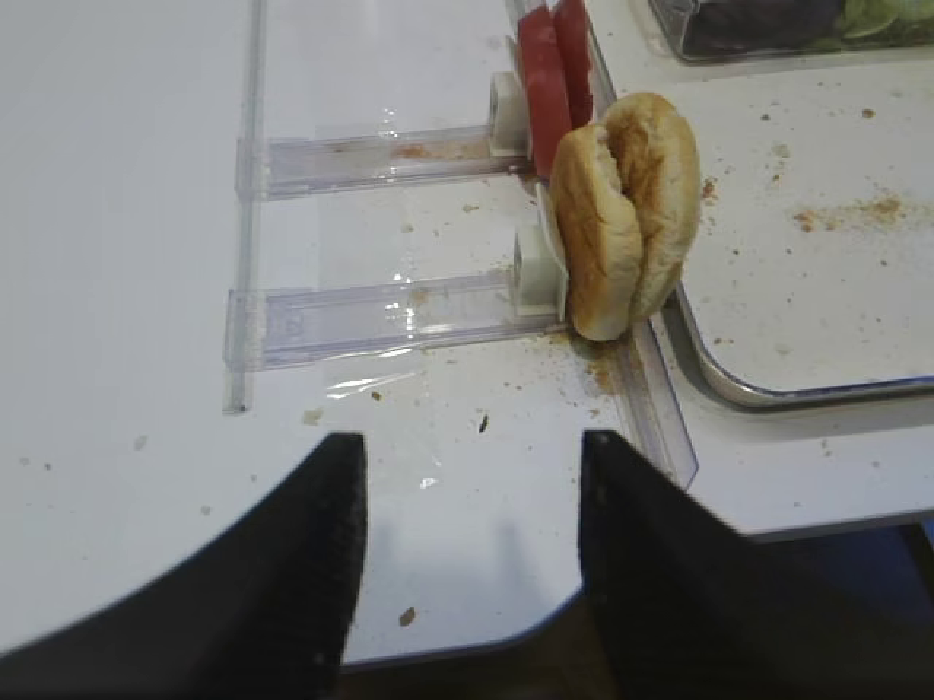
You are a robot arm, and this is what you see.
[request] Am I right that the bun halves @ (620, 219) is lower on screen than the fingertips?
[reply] No.
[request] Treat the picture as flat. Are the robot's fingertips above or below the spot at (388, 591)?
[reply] The robot's fingertips appear above the spot at (388, 591) in the picture.
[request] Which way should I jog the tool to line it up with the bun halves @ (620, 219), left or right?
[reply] The bun halves @ (620, 219)? right.
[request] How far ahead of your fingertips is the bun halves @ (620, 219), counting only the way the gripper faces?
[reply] The bun halves @ (620, 219) is 14.9 centimetres ahead.
